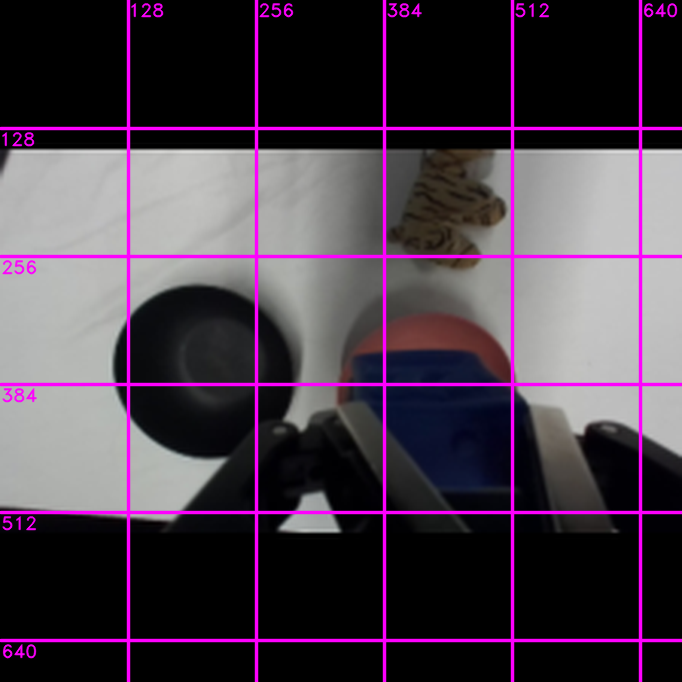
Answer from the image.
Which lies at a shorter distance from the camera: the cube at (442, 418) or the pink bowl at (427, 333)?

cube

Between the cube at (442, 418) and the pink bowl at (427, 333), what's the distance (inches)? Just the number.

10.3

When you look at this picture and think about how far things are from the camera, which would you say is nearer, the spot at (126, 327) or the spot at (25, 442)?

spot at (126, 327)

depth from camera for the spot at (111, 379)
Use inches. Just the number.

16.4

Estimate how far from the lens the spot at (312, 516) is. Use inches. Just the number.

17.7

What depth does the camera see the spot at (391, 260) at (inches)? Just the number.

15.5

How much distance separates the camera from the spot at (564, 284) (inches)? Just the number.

15.6

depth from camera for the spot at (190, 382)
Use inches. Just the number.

16.4

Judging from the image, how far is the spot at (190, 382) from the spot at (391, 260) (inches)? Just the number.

10.3

